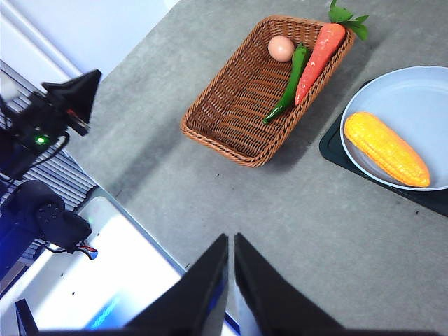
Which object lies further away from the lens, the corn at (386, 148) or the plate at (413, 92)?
The plate
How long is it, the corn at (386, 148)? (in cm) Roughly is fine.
About 13 cm
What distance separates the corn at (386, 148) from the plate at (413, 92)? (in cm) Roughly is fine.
About 13 cm
